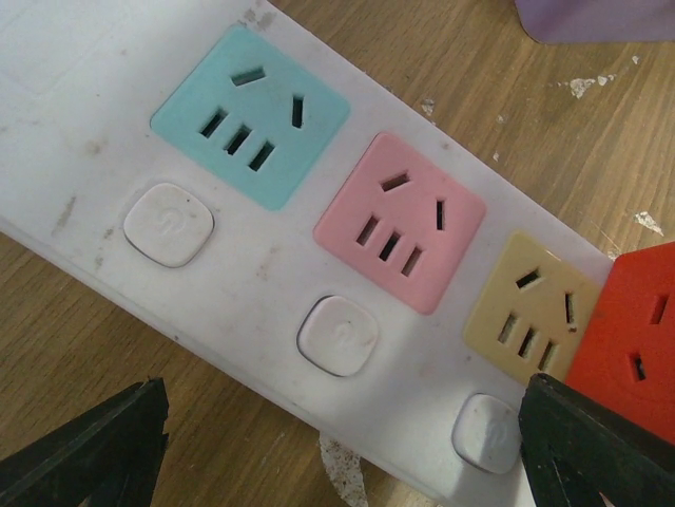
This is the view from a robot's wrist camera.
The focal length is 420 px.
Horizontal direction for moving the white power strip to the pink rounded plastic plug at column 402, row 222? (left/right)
Right
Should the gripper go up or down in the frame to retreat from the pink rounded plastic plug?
Down
